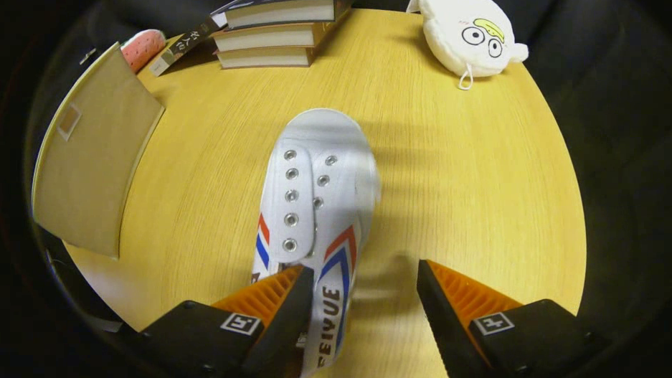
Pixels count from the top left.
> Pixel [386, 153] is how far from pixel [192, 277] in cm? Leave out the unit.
25.6
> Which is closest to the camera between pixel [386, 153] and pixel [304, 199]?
pixel [304, 199]
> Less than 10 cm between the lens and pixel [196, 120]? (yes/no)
no
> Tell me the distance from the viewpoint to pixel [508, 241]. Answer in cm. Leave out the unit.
17.7
